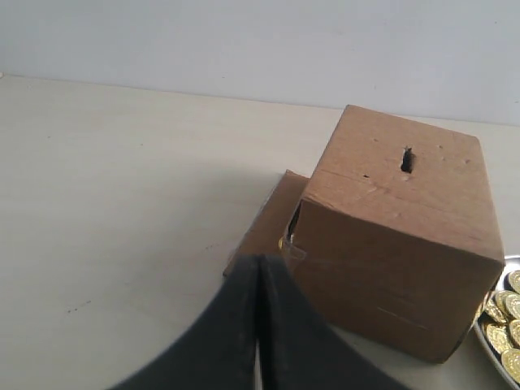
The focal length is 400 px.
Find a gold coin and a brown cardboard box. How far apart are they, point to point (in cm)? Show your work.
Gold coin: at (497, 335), depth ~ 32.2 cm
Brown cardboard box: at (396, 256), depth ~ 27.3 cm
Difference in the image plane ~ 12.1 cm
Depth difference = 32.2 - 27.3 = 4.9 cm
Total distance = sqrt(difference in the image plane**2 + depth difference**2) = sqrt(12.1**2 + 4.9**2) = 13.1 cm
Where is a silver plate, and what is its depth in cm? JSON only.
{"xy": [512, 260], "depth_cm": 41.1}
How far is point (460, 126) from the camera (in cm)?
69.8
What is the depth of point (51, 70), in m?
0.651
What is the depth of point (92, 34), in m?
0.617
